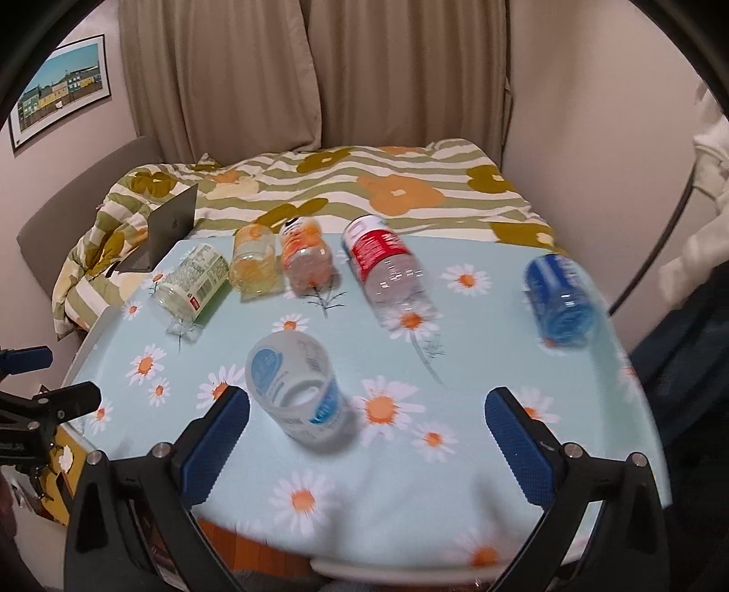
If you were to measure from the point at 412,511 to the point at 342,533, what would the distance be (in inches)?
2.13

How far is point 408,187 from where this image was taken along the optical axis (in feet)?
2.942

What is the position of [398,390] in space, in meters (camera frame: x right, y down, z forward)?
(0.030, 0.070, 0.238)

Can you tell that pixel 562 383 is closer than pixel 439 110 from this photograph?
Yes

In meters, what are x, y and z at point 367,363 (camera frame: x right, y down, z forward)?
(0.002, 0.049, 0.259)

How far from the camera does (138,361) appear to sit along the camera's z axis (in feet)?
0.869

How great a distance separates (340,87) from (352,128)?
0.252 meters

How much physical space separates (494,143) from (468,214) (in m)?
0.818

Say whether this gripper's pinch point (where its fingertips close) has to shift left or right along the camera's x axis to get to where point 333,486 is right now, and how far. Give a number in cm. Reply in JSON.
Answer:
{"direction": "left", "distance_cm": 2.6}

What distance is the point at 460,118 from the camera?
1.216m

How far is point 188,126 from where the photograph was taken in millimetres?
1163

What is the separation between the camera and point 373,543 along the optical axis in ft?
0.491

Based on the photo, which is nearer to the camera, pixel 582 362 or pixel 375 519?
pixel 375 519

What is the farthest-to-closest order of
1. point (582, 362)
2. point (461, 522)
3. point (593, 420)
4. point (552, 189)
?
point (552, 189)
point (582, 362)
point (593, 420)
point (461, 522)

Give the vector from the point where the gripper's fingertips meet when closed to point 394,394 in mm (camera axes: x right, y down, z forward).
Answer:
(24, 36, 107)

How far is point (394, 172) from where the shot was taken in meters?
0.979

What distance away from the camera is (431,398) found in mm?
231

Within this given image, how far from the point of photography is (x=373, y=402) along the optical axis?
0.232m

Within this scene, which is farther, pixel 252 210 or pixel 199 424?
pixel 252 210

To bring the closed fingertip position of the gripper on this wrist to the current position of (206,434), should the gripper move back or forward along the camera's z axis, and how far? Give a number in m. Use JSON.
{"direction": "back", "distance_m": 0.055}

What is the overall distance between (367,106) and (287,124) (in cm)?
42.7

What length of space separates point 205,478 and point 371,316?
0.242 metres

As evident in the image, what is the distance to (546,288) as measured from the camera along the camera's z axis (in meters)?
0.251

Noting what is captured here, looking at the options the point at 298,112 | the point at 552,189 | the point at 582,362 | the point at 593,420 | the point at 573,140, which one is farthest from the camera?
the point at 298,112

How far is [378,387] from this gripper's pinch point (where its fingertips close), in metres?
0.117

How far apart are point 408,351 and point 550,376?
5.94 inches

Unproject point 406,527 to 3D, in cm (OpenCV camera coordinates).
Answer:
(3.0, 15.8, 15.8)
